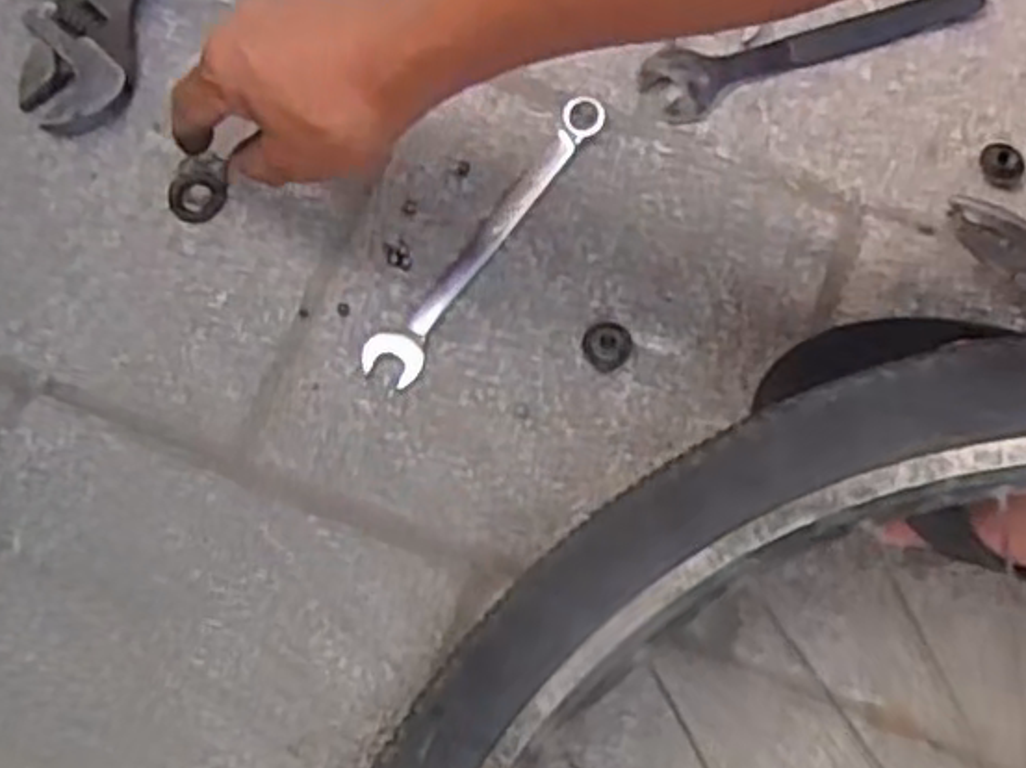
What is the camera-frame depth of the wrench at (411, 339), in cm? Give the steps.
Edge pixels: (587, 96), (376, 381)
True size parallel to the image plane ≈ 17.9 cm
Apparent size = √((587 - 376)² + (381 - 96)²) = 355 px
Focal length ≈ 1150 px
Depth = focal length × true size / apparent size = 1150 × 17.9 / 355 = 58.0 cm
